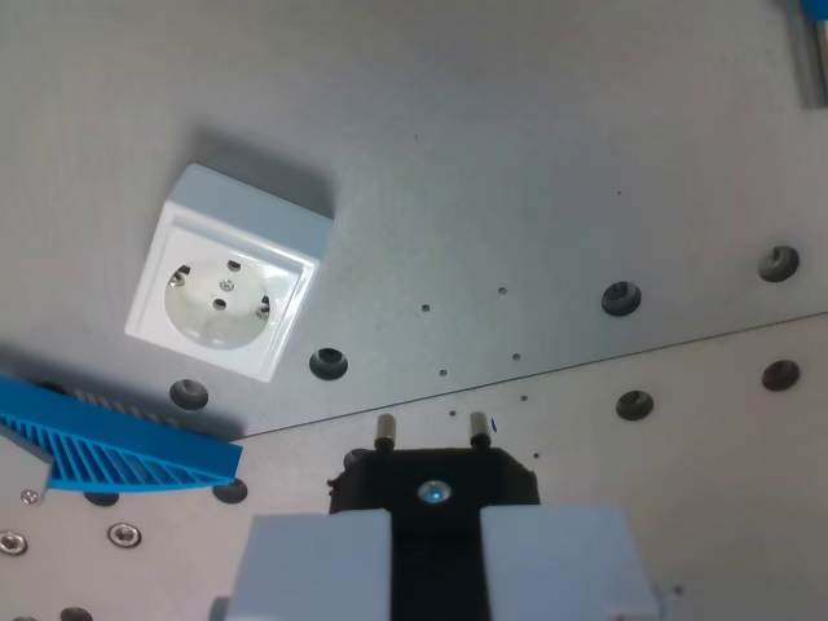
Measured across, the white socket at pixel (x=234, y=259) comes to 58 mm.
